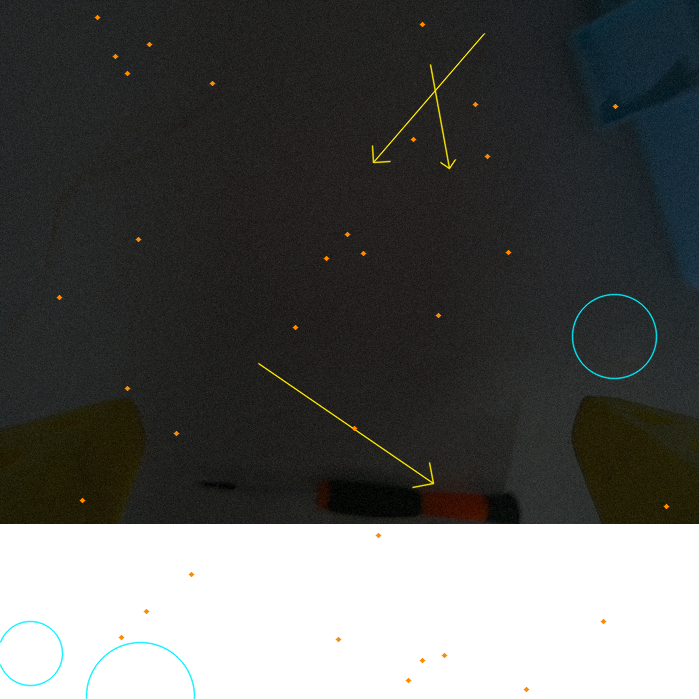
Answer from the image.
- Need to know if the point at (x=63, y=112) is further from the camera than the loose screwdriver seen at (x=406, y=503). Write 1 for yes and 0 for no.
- 0
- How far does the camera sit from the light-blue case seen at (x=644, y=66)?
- 7.2 inches
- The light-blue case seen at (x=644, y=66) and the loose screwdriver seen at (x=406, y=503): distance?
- 8.5 inches
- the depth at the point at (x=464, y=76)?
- 7.7 inches
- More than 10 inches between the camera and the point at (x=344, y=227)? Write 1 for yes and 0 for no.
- 0
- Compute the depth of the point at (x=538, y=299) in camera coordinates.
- 8.2 inches
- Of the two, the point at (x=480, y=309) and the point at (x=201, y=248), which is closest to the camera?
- the point at (x=201, y=248)
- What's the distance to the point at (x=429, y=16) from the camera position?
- 7.5 inches
